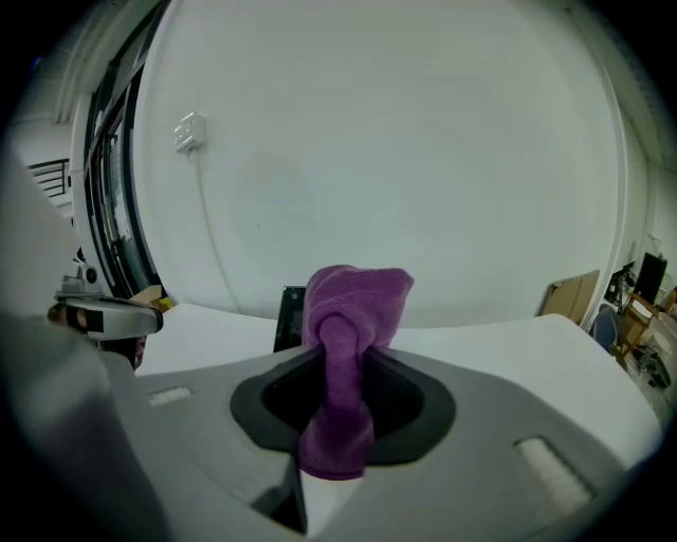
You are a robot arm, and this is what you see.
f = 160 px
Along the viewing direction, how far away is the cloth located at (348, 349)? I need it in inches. ~4 inches
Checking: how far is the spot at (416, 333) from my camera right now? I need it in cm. ~26 centimeters
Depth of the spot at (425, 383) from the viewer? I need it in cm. ~5 centimeters
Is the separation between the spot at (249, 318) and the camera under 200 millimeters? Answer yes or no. no
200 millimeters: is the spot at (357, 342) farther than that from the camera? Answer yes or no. no
